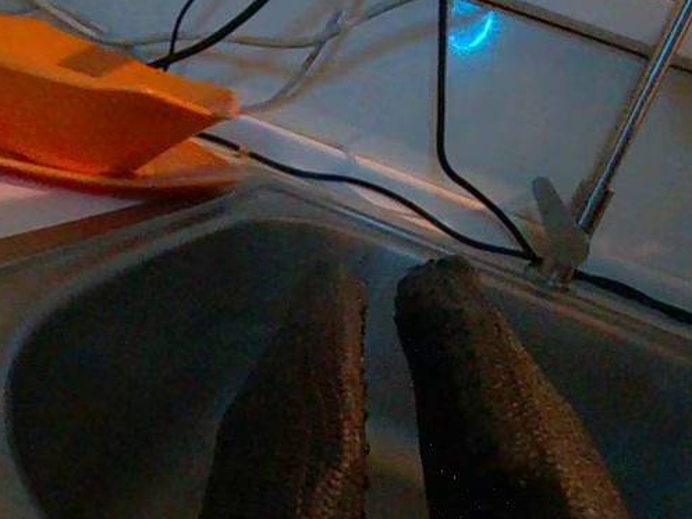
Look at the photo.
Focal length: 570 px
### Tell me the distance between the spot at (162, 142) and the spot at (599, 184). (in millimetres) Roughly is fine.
316 mm.

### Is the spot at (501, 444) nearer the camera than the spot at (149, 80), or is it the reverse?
The spot at (501, 444).

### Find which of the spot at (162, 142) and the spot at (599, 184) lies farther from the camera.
The spot at (599, 184).

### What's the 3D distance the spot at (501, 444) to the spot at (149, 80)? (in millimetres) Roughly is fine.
399 mm.

